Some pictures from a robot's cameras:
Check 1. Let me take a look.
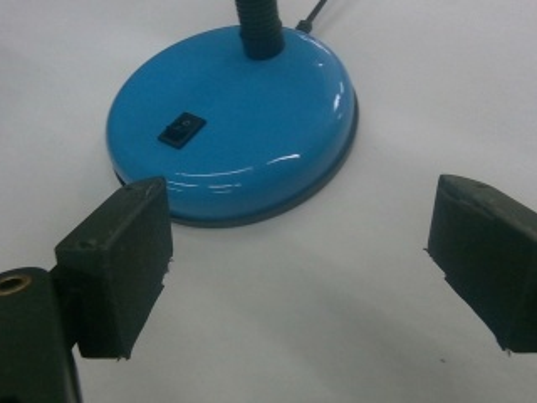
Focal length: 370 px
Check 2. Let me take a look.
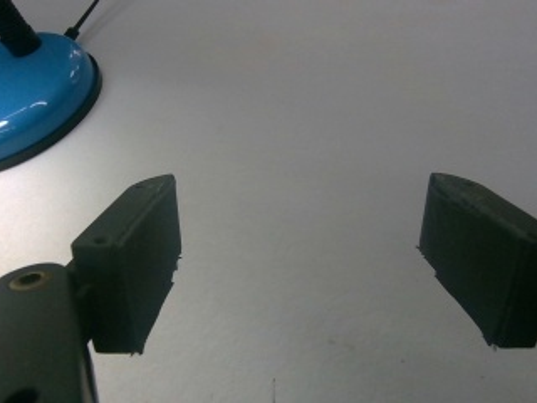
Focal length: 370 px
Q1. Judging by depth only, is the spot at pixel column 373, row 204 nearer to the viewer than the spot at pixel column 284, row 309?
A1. no

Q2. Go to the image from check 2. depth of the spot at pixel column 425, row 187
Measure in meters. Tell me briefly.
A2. Somewhere near 0.189 m.

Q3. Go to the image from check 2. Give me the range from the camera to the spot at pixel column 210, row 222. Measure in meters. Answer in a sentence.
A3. The spot at pixel column 210, row 222 sits about 0.193 m away.

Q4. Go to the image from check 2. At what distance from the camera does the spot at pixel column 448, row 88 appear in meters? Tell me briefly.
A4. 0.229 m from the camera.

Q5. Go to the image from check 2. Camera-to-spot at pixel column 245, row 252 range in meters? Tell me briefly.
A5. That's 0.180 m.

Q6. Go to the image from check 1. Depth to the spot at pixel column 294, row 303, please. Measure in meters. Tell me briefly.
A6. The depth is 0.151 m.

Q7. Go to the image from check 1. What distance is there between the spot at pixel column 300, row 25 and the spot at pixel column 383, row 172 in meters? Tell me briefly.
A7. Best guess: 0.124 m.

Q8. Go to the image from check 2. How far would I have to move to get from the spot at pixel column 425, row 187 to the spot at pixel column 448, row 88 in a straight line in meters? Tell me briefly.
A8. They're about 0.082 m apart.

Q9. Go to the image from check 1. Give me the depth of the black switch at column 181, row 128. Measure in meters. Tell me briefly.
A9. Estimated at 0.184 m.

